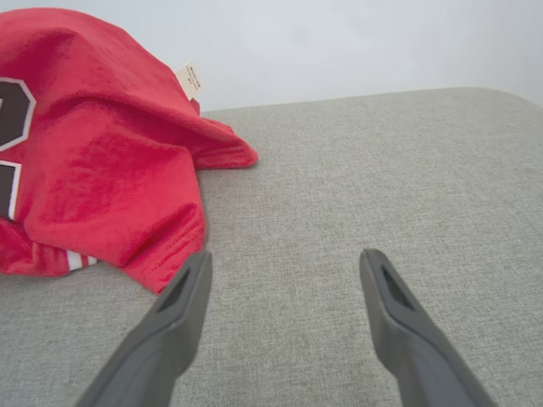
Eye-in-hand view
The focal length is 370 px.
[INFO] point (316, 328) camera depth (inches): 6.9
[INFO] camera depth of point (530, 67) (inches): 23.7
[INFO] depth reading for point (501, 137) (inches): 12.6
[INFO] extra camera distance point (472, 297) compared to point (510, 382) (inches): 1.4
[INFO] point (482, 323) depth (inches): 6.6
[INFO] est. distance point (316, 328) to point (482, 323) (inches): 3.2
